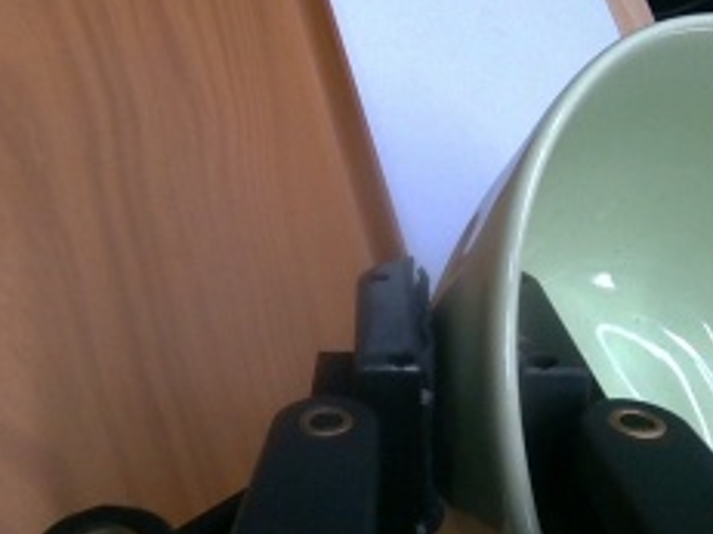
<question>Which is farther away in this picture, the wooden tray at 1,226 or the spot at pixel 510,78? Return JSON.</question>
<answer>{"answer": "spot at pixel 510,78"}</answer>
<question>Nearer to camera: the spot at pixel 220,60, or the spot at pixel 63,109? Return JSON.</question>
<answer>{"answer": "spot at pixel 63,109"}</answer>
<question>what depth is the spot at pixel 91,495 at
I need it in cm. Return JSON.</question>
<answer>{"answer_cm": 16.8}</answer>
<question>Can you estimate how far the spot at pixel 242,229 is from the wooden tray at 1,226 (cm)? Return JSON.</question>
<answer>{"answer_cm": 6.9}</answer>
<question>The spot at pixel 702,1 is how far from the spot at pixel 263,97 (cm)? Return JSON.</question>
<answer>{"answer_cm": 154.6}</answer>
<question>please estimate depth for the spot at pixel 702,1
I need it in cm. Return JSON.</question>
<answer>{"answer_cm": 146.2}</answer>
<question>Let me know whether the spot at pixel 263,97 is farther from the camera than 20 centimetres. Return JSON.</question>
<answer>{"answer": true}</answer>
